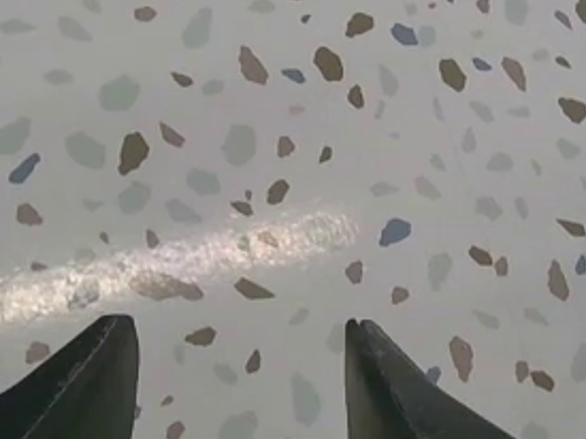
> Ranking pixel column 122, row 354 and pixel column 331, row 199 by distance from the camera, which comes out farther?
(a) pixel column 331, row 199
(b) pixel column 122, row 354
a
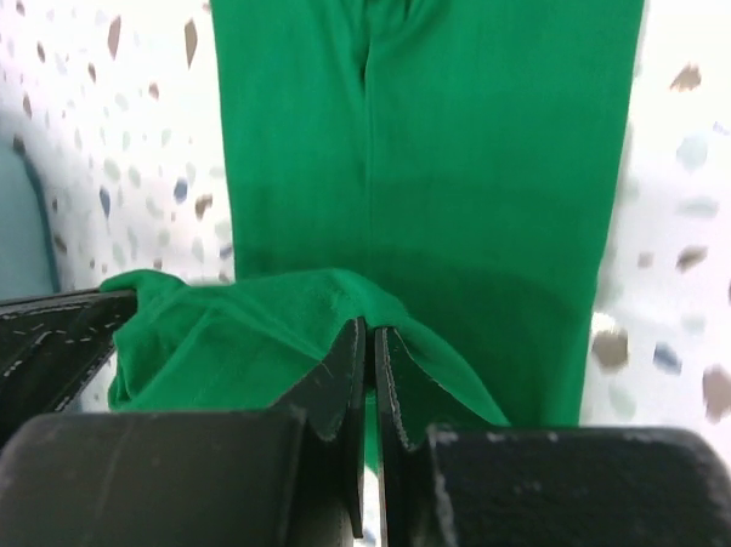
> Ranking pixel column 318, row 135 and pixel column 479, row 91 by distance from the camera, which comes out farther?
(a) pixel column 479, row 91
(b) pixel column 318, row 135
b
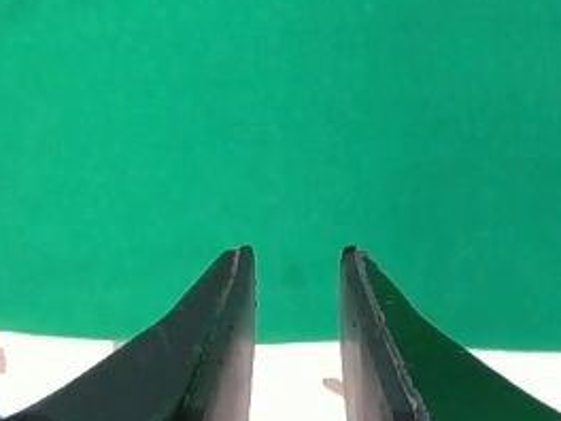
> Ranking pixel column 557, row 186 and pixel column 383, row 307 by distance from the camera, which comes out farther?
(a) pixel column 557, row 186
(b) pixel column 383, row 307
a
